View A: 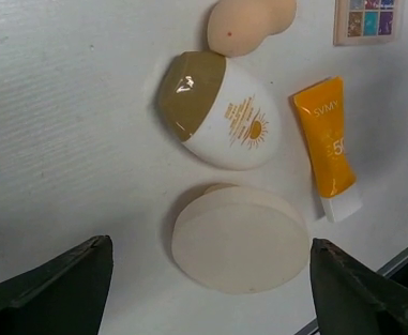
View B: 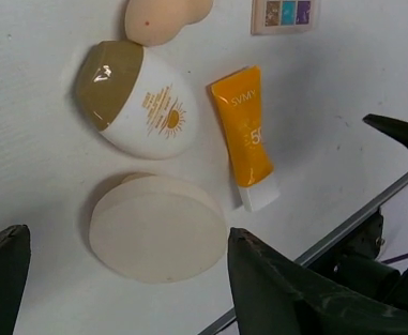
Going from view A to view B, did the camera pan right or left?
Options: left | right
right
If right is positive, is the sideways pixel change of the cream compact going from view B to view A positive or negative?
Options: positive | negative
positive
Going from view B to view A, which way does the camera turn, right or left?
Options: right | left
left
